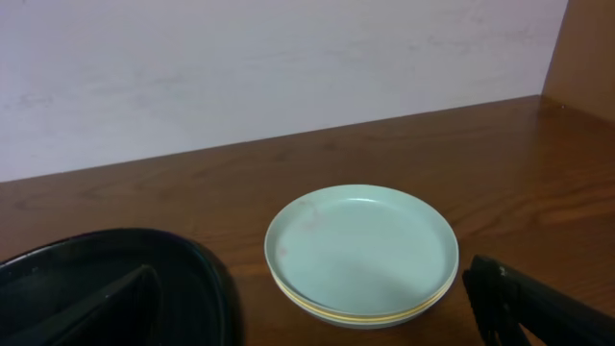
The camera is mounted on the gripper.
What's the left-right separation from the fingertips to the pale mint plate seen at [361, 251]? [centimeters] Positive means right.
Answer: +5.9
If the hand keeps moving straight where it points, how far until the fingertips are level with the pale mint plate? [centimeters]
Answer: 19.3
